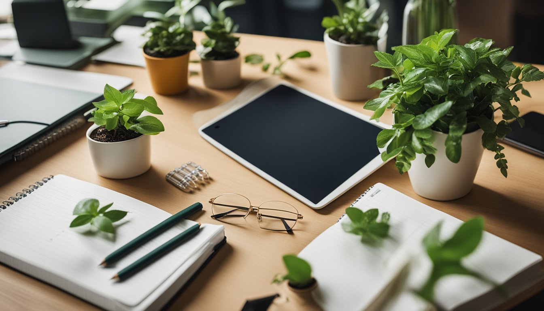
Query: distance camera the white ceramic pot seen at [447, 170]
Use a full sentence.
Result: The image puts the white ceramic pot seen at [447, 170] at a depth of 931 mm.
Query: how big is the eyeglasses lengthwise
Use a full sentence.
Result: Based on the photo, the length of the eyeglasses is estimated at 127 mm.
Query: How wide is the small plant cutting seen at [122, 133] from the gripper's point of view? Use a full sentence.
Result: The estimated width of the small plant cutting seen at [122, 133] is 105 mm.
